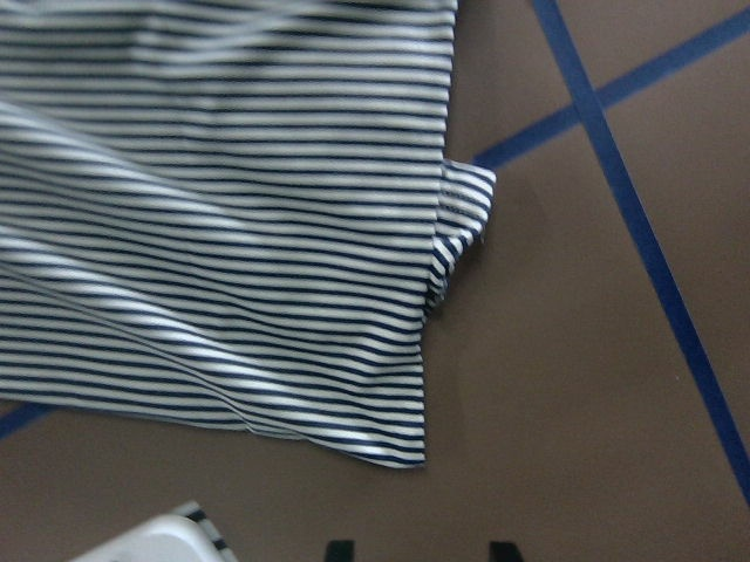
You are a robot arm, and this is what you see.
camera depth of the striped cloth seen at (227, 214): 10.1 inches
